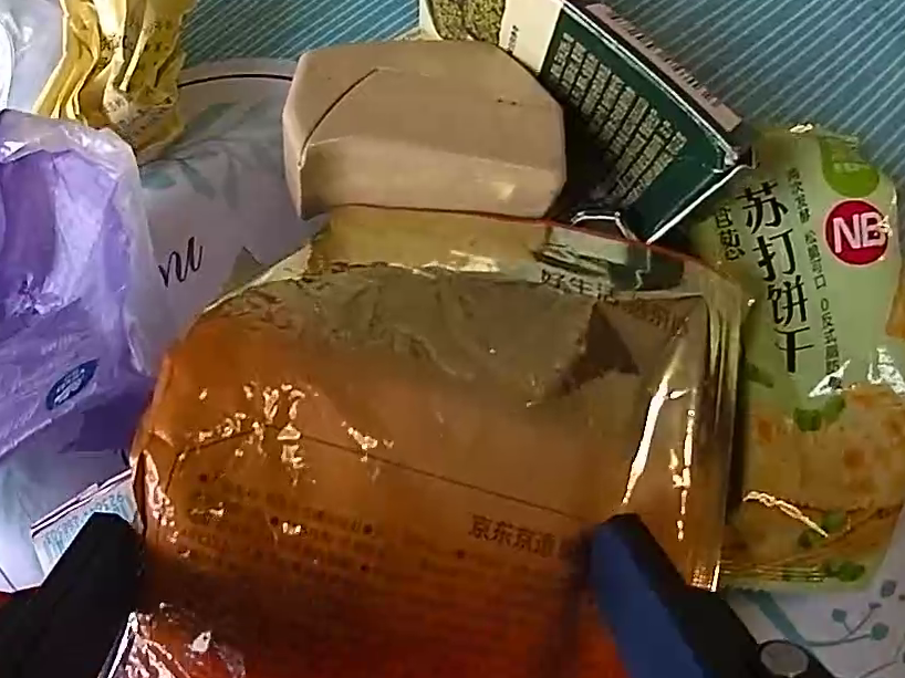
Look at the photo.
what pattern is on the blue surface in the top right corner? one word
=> stripes
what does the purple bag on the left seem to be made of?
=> thin plastic
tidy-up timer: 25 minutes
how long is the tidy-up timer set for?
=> 25 minutes
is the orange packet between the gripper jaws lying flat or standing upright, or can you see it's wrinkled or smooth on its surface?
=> wrinkled and shiny
Which is farther out, the orange pouch at column 386, row 521 or the green carton at column 607, row 79?
=> green carton
